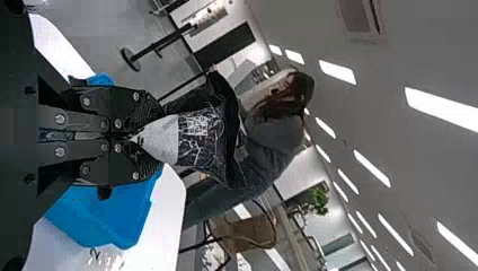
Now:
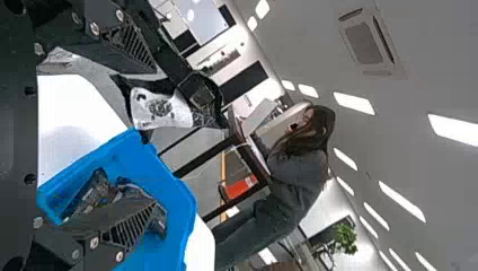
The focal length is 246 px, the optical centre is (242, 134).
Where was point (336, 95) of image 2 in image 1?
[321, 63]
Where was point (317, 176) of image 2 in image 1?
[291, 140]
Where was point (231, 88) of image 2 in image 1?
[216, 49]
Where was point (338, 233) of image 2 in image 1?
[312, 196]
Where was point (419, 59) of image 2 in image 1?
[404, 30]
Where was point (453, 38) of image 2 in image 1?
[438, 11]
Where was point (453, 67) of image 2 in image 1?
[434, 40]
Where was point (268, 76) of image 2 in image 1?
[256, 39]
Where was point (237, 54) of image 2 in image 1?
[224, 13]
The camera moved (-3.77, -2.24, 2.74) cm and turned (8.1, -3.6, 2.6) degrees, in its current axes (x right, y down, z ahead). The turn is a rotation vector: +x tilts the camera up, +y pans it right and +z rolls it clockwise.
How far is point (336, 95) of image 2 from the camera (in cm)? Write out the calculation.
Match in image 1: (321, 63)
Lens distortion: small
Without the rotation = (321, 63) rotated by (-8.1, 3.6, -2.6) degrees = (333, 95)
Disparity in x = 333 - 336 = -3 px, too small to triangulate
Estimated depth: about 474.6 cm
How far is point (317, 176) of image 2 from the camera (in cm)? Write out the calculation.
Match in image 1: (291, 140)
Lens distortion: small
Without the rotation = (291, 140) rotated by (-8.1, 3.6, -2.6) degrees = (309, 173)
Disparity in x = 309 - 317 = -8 px, too small to triangulate
Estimated depth: about 142.3 cm
